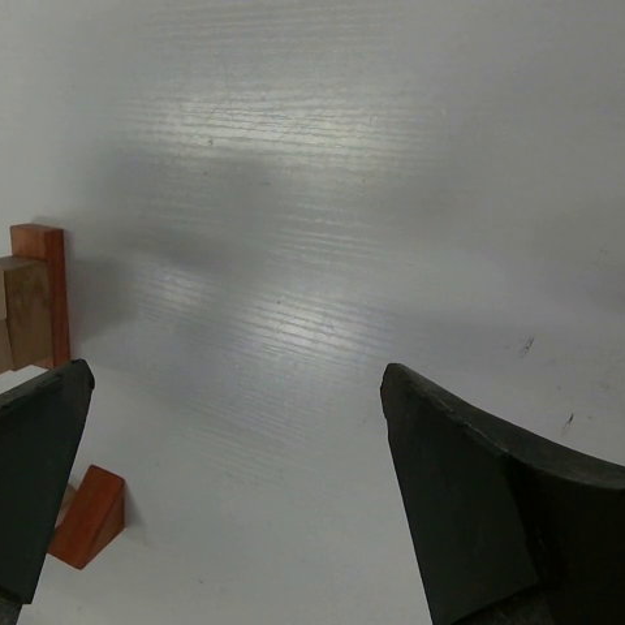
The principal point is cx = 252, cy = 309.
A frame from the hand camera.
<question>Relative to the camera, what is the 3D location of the reddish wedge? Give three values in centimeters along the axes x right, y up, z backward.</question>
<answer>(-10.3, -13.4, -33.1)</answer>
